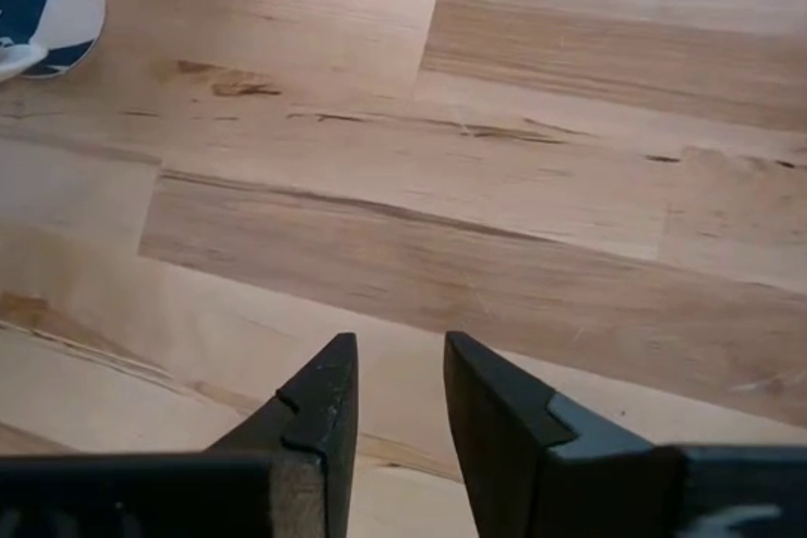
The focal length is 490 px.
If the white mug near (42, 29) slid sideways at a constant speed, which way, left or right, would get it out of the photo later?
right
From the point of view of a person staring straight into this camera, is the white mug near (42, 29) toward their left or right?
right
